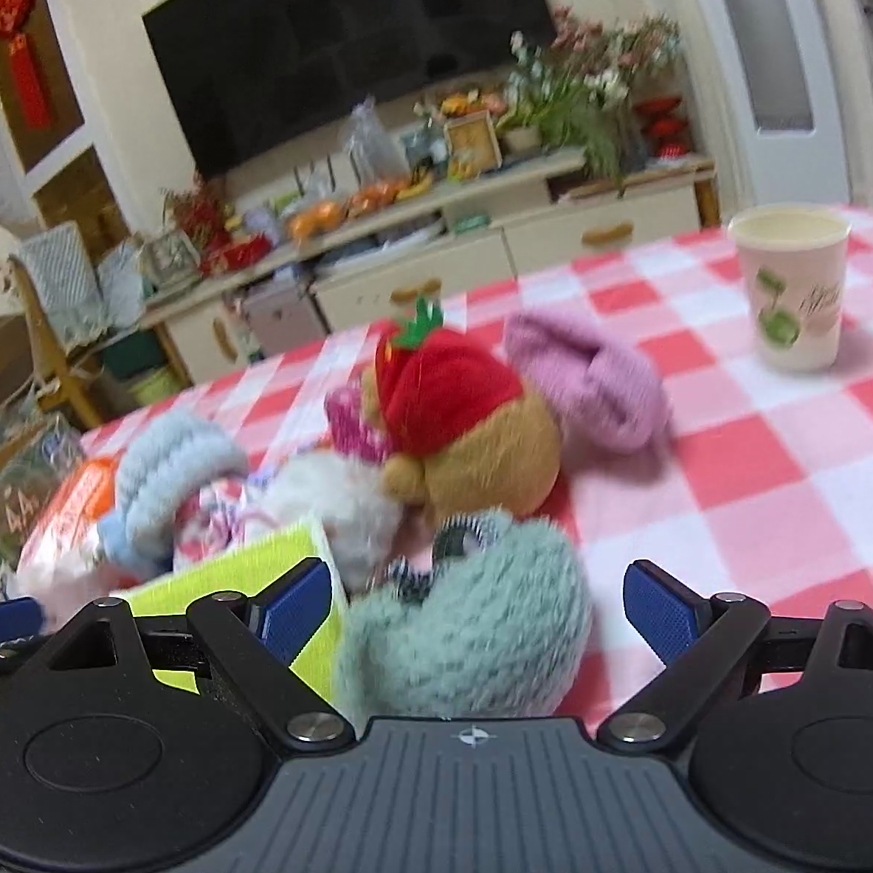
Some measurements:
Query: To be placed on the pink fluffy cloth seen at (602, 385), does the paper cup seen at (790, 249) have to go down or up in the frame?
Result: Down.
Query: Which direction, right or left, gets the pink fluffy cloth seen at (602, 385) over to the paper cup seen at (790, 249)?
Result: Right.
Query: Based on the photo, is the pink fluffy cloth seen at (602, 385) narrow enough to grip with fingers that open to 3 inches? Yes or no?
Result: Yes.
